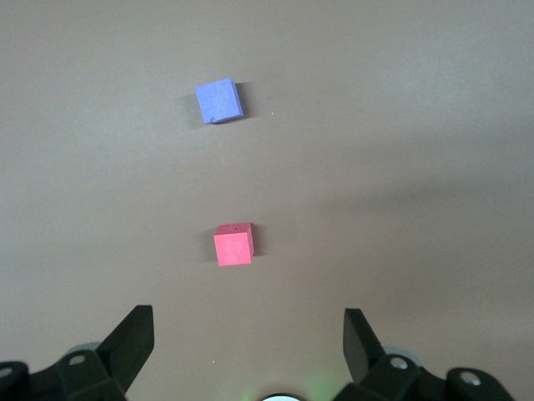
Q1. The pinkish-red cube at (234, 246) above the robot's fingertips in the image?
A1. yes

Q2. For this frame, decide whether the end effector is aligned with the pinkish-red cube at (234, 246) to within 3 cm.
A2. no

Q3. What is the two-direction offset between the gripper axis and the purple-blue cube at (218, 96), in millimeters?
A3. 73 left / 203 up

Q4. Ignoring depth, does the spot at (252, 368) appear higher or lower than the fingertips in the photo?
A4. lower

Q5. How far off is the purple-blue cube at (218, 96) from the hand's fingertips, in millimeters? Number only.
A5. 430

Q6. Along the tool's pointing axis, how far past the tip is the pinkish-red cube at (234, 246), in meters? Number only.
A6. 0.407

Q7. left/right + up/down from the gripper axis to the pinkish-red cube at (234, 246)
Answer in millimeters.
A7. 52 left / 49 down

